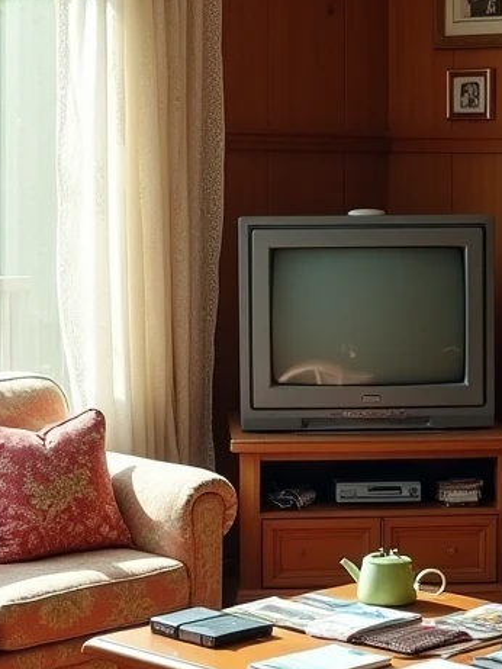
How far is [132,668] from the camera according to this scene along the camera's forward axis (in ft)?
11.4

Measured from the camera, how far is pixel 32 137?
17.5 feet

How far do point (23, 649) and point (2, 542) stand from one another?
1.36 ft

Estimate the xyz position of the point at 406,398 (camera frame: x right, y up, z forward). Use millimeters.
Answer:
(480, -197, 5392)

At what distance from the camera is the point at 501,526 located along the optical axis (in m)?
5.33

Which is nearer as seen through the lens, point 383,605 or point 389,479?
point 383,605

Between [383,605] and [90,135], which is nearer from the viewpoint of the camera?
[383,605]

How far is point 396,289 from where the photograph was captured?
541 centimetres

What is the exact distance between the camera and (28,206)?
533 cm

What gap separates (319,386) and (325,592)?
1.55m

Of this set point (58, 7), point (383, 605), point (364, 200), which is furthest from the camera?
point (364, 200)

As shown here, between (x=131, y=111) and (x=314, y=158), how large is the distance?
3.26ft

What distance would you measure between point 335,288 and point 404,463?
671mm

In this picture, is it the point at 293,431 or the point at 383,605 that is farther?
the point at 293,431

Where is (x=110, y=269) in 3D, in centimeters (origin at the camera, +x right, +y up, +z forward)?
(-42, 20, 529)

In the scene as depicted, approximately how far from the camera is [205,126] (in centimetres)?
561

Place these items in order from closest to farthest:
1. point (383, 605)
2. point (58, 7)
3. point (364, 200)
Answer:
point (383, 605), point (58, 7), point (364, 200)

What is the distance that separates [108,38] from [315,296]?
3.27 ft

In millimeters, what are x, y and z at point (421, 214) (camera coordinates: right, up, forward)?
(599, 423, 6152)

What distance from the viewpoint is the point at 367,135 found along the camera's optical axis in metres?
6.25

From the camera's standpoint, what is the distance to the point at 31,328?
17.6 feet

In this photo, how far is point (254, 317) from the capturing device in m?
5.38

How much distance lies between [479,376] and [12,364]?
4.68 feet
